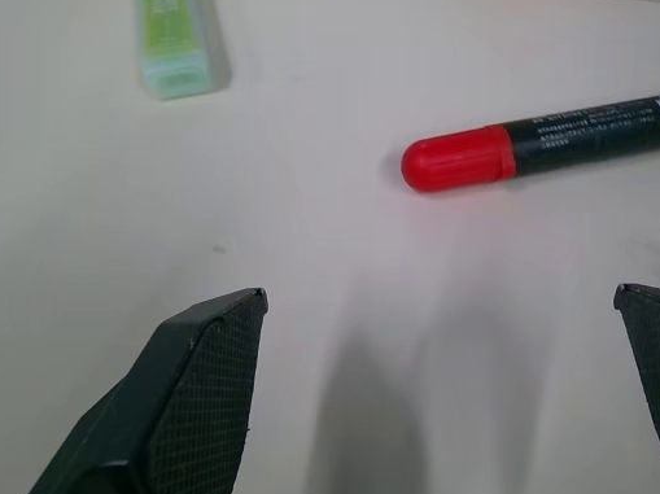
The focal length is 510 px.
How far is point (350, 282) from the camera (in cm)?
14.6
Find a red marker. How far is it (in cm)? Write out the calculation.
Position in the image: (542, 144)
Endpoints: (573, 111), (582, 160)
Apparent size = √((582 - 573)² + (160 - 111)²) = 50 px
Actual size ≈ 1.7 cm
Depth = focal length · actual size / apparent size = 510 · 1.7 / 50 = 17.3 cm
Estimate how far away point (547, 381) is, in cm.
12.9
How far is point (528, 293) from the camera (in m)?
0.14
